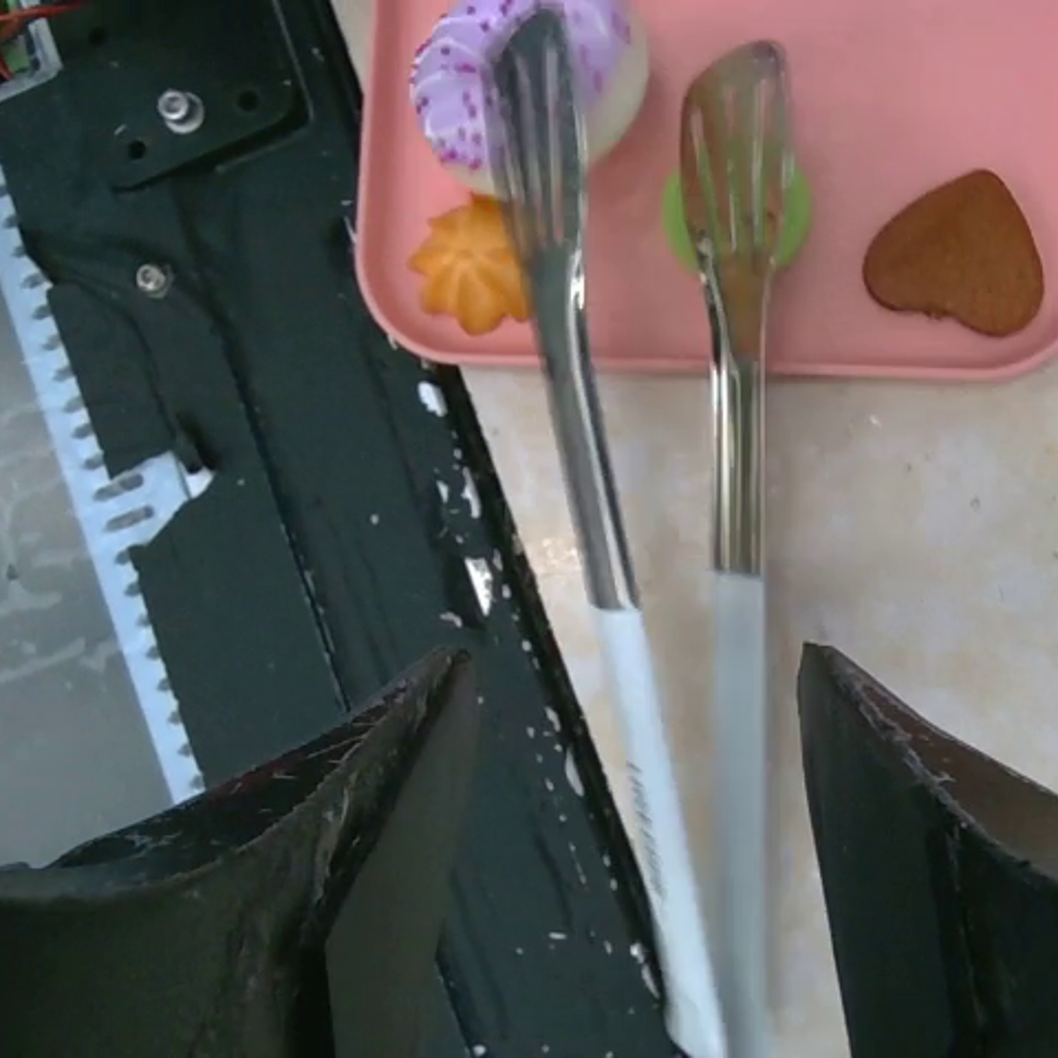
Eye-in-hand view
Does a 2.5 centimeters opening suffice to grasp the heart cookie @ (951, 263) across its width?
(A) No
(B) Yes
(A)
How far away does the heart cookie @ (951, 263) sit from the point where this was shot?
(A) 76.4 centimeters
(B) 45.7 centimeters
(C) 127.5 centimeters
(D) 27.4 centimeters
(D)
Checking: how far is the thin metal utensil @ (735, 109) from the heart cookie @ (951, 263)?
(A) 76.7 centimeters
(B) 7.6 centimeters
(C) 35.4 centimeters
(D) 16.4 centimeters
(B)
